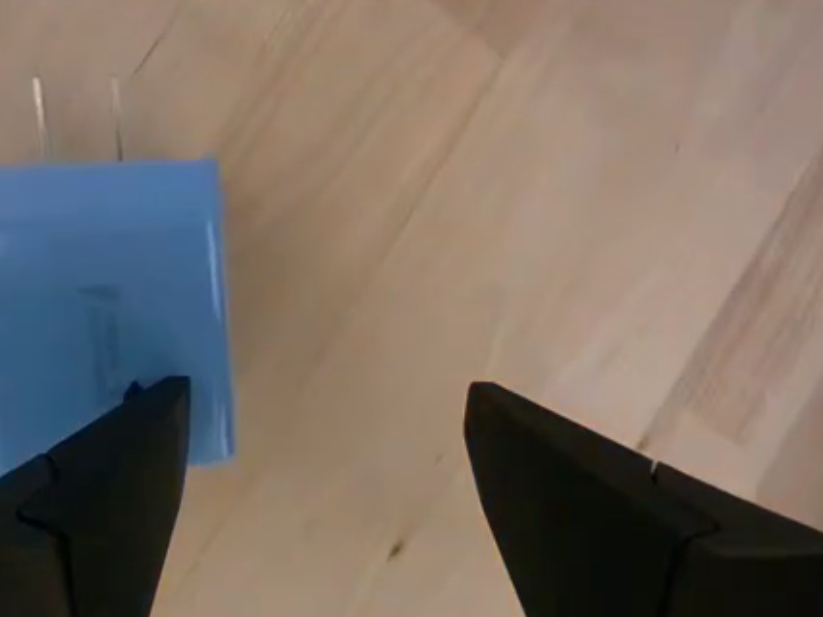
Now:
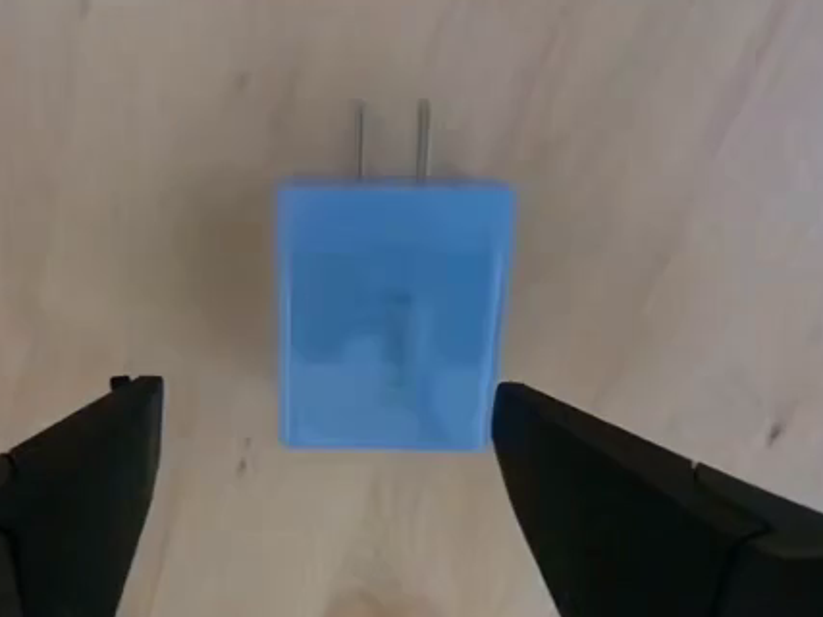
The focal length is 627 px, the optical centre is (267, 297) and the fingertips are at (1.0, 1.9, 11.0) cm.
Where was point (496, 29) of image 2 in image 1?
[212, 56]
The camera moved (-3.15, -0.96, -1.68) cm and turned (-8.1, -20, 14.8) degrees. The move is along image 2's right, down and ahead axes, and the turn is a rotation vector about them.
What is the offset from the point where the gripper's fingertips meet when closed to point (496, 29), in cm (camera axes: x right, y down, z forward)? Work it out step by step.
Same point in image 1: (212, 56)
Lens distortion: small
Corrected for the turn = (212, 56) rotated by (8.1, 20, -14.8) degrees = (358, -61)
Disparity in x = 358 − 496 = -138 px
Pixels from centre = 358 − 267 = 91 px
Depth = (focal length × move right − pixels from centre × move ahead) ÷ disparity = (627 × (-3.15) − 91 × (-1.68)) ÷ (-138) = (-1975.05 − (-152.88)) ÷ (-138) = -1822.17 ÷ (-138) = 13.2 cm
Right of the camera = (x − centre x) × depth ÷ focal length = (496 − 267) × 13.2 ÷ 627 = 4.8 cm
Down from the camera = (y − centre y) × depth ÷ focal length = (29 − 297) × 13.2 ÷ 627 = -5.6 cm
Offset = (right, down, depth) − fingertips = (4.8, -5.6, 13.2) − (1.0, 1.9, 11.0) = (3.8, -7.5, 2.2) cm
Between the fingers? no
